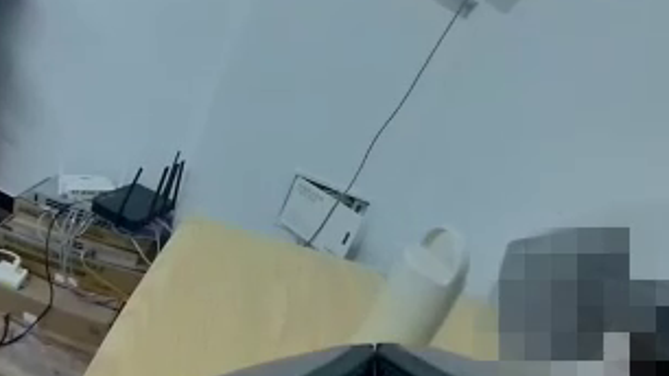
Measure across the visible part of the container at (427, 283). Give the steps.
Physical span ≈ 5.5 cm
Edges: (388, 276), (449, 310)
Span in the image = sqrt((449 - 388)^2 + (310 - 276)^2) = 70 px
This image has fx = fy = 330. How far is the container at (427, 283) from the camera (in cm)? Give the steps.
Distance from the camera = focal length * physical span / span in the image = 330 * 5.5 / 70 = 25.9 cm
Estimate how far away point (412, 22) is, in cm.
100.9
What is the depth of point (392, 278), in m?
0.263
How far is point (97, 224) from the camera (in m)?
0.846
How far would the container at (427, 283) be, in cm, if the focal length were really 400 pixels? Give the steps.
Distance from the camera = focal length * physical span / span in the image = 400 * 5.5 / 70 = 31.4 cm
